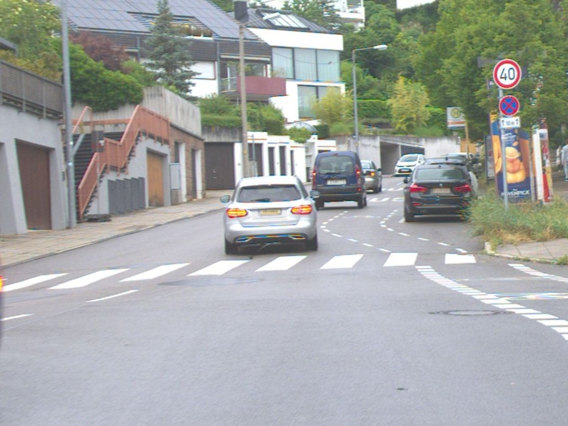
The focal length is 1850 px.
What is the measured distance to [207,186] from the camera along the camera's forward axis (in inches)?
2921

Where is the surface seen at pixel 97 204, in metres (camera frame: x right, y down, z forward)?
(-5.38, -0.25, 53.89)

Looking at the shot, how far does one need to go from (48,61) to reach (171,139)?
16969 millimetres

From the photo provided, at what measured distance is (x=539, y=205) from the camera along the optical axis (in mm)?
40146

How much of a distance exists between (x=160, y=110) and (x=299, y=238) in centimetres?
3067

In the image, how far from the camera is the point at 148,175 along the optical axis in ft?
202

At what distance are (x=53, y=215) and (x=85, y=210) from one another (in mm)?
1757

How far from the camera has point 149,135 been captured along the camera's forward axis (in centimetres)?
6212

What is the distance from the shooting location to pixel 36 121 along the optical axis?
4790 centimetres

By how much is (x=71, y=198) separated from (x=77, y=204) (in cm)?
23

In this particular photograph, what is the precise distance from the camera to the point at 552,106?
128 feet

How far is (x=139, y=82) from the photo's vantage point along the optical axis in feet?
228

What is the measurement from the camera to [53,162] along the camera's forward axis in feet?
165

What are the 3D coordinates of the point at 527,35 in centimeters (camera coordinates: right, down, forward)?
(533, -386, 4023)

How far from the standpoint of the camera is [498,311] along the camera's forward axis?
1848 cm

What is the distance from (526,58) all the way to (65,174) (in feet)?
54.1

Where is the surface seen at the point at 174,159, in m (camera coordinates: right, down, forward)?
(-4.04, -1.98, 68.51)
